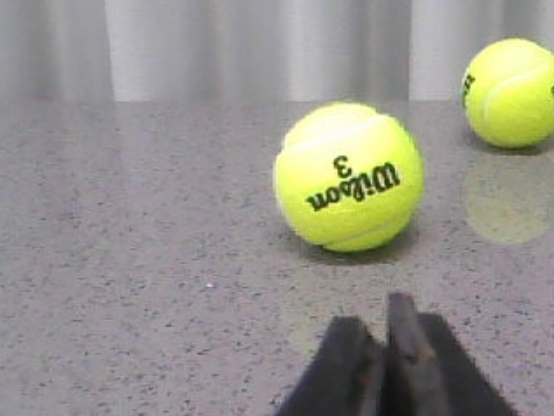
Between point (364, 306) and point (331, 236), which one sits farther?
point (331, 236)

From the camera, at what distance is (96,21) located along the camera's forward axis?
68.2cm

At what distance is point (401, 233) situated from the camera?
1.372 feet

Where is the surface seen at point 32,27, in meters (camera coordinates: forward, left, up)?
(0.697, 0.189, 0.142)

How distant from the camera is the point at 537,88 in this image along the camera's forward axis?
0.503 m

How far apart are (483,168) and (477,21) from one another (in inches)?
7.49

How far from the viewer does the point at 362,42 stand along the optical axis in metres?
0.674

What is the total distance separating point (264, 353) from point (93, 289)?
9.7 cm

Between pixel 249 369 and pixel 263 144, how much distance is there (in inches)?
10.96

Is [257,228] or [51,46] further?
[51,46]

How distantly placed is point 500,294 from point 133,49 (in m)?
0.414

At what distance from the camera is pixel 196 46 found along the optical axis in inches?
27.12

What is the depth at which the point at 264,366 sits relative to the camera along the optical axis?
314 mm

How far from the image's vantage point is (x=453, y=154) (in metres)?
0.531

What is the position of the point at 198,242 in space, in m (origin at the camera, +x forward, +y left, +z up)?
(0.421, 0.037, -0.016)

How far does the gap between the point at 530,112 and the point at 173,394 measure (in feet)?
0.995

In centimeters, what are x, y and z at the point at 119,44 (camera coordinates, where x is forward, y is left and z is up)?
(67.3, 11.9, 12.5)

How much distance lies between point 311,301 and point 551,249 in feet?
0.396

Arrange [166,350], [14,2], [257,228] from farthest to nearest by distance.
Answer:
[14,2], [257,228], [166,350]

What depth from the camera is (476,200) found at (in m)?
0.455

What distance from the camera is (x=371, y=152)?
36.8 centimetres

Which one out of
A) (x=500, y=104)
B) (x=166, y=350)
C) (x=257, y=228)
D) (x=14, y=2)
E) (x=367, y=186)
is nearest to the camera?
(x=166, y=350)
